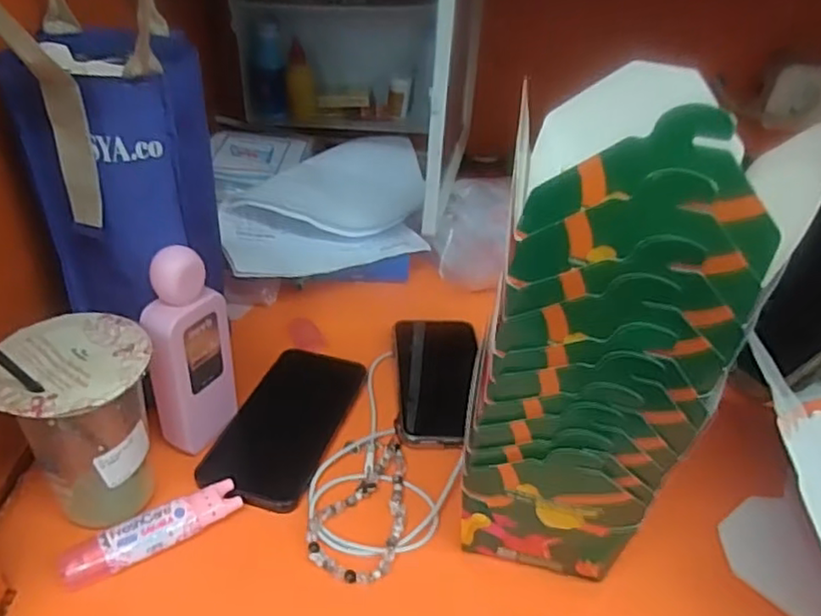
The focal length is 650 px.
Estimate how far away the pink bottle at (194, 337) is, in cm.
44.8
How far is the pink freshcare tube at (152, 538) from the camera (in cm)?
40.9
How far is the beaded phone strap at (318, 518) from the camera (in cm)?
44.1
